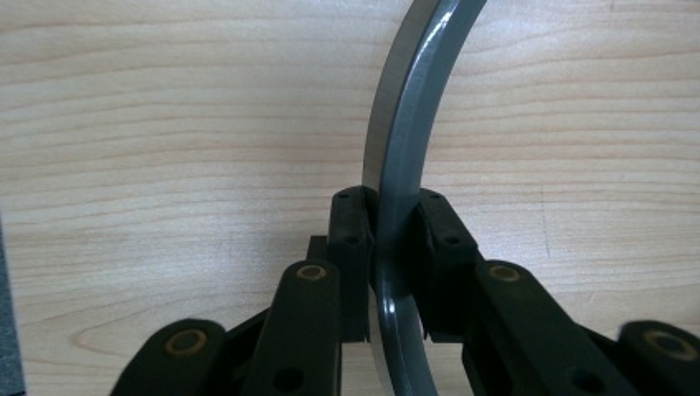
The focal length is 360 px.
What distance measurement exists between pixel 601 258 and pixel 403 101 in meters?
0.15

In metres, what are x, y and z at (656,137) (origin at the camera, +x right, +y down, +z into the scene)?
(0.142, -0.029, 0.165)

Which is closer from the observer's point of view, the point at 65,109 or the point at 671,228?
the point at 65,109

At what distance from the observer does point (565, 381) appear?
48 mm

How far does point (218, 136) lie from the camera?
13.8 centimetres

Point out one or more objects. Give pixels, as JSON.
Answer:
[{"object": "ring", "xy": [405, 165]}]

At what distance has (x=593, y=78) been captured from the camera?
0.15 meters

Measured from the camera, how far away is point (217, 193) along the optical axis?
0.14m

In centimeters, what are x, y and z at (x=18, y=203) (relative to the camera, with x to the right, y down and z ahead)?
(-12.3, 0.2, 13.2)

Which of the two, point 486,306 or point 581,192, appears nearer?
point 486,306

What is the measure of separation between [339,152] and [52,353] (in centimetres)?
14.1

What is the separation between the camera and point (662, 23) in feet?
0.51

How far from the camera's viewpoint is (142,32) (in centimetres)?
12.8

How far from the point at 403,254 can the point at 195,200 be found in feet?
0.30

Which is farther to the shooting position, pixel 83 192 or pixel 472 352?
pixel 83 192

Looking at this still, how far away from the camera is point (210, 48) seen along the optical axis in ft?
0.43

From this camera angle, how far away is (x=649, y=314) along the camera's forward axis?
0.596ft

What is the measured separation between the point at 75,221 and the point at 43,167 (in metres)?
0.02
